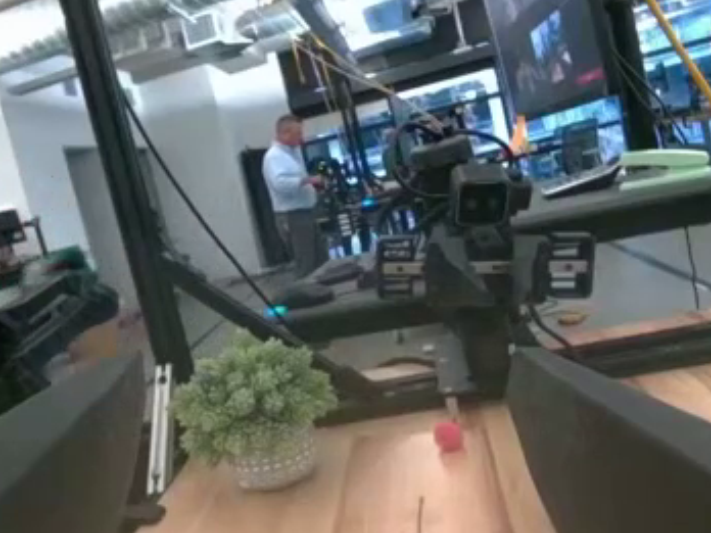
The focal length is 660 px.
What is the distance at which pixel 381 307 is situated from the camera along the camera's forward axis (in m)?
1.115

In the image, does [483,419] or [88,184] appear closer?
[483,419]

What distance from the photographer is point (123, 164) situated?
744mm

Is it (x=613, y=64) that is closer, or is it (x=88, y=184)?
(x=613, y=64)

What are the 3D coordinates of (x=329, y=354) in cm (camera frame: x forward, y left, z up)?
(106.5, 4.4, -14.0)

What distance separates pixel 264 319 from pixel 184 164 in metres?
5.037

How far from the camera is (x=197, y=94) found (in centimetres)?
548.5

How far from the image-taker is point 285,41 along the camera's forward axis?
546.5cm

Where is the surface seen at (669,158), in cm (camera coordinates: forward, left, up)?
(105.8, -46.8, 16.4)

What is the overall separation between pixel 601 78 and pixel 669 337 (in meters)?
0.394

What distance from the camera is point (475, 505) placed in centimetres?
54.1

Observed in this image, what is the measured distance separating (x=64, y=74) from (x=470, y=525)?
5.879 m

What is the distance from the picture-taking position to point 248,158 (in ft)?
18.159

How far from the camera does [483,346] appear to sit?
2.456 ft

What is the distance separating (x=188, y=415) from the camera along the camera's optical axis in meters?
0.605

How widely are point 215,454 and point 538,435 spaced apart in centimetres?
54.4

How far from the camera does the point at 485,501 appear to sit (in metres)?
0.545

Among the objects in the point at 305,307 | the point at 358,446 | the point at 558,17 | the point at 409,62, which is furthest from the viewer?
the point at 409,62

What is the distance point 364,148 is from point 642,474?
212.20 inches

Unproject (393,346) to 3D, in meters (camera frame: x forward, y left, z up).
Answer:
(1.017, -0.053, -0.120)

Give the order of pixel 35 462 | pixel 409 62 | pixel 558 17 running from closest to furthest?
pixel 35 462 < pixel 558 17 < pixel 409 62

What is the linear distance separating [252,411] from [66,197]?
566.7cm

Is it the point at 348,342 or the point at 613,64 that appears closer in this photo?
the point at 613,64
